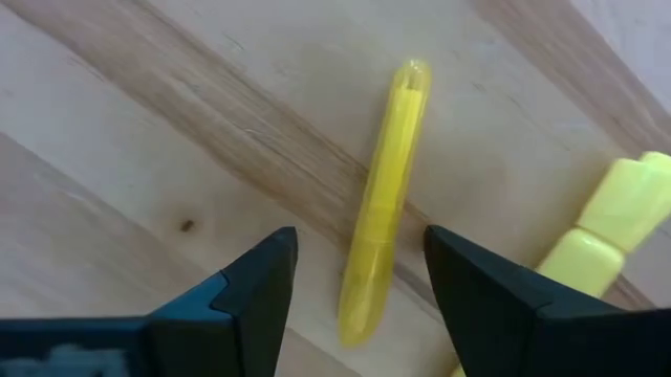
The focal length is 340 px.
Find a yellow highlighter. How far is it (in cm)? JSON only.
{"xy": [367, 283], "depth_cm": 10.5}
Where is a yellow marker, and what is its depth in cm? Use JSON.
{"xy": [627, 207], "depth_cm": 10.0}
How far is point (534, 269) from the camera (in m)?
0.116
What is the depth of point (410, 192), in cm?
10.7
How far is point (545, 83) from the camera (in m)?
0.100
